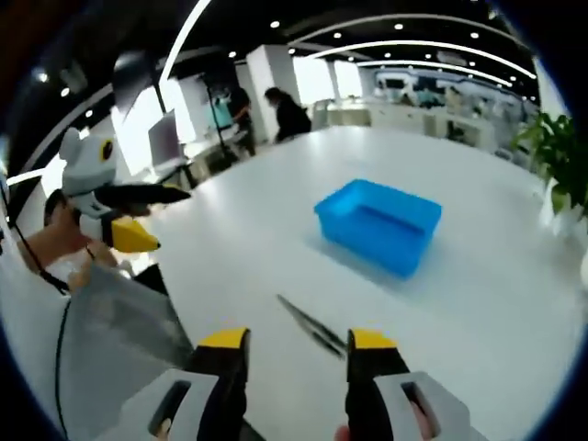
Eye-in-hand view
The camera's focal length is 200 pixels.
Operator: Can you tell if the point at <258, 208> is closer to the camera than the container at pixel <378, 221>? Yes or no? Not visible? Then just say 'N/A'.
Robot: no
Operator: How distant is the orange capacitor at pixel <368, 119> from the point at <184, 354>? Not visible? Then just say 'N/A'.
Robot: N/A
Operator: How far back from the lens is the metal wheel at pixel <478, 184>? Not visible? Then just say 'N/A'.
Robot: N/A
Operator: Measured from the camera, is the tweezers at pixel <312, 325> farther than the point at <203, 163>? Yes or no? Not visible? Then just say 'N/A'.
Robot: no
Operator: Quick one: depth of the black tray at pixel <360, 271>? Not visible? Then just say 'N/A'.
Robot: N/A
